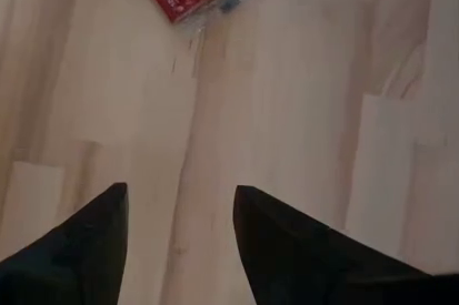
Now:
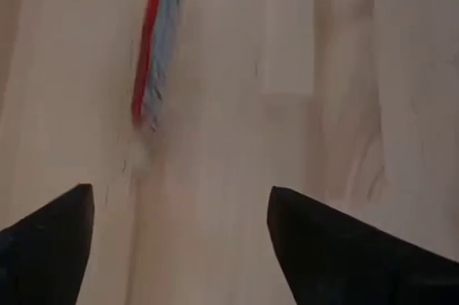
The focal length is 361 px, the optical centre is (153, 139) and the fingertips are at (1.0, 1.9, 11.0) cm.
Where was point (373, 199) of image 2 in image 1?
[406, 98]
